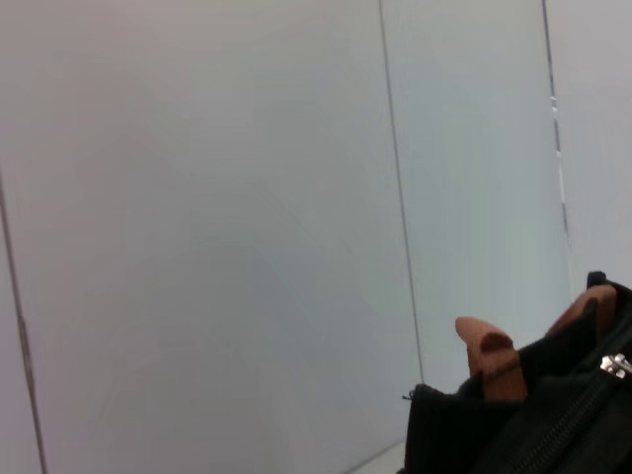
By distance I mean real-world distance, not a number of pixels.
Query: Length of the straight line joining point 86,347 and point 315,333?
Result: About 227mm.
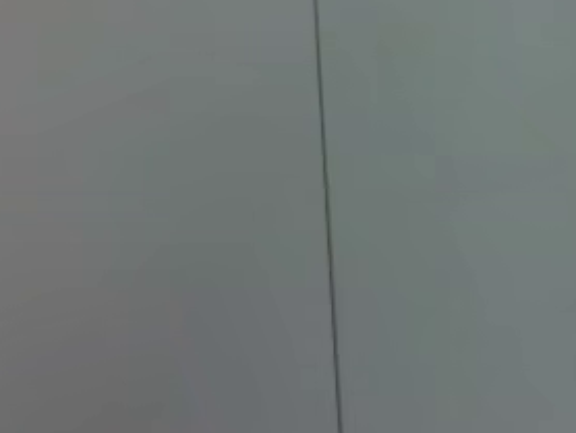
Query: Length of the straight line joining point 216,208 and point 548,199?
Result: About 323mm.
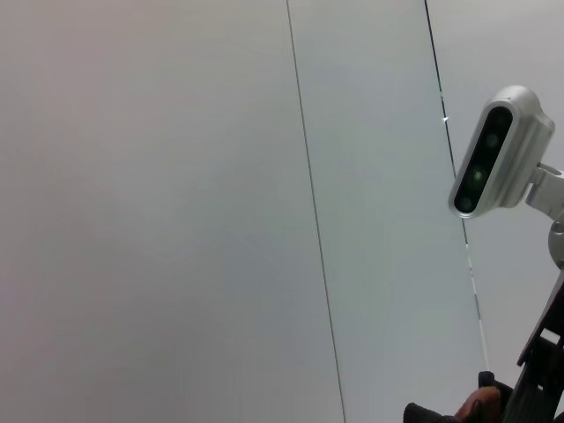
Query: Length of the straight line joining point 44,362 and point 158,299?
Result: About 116mm.
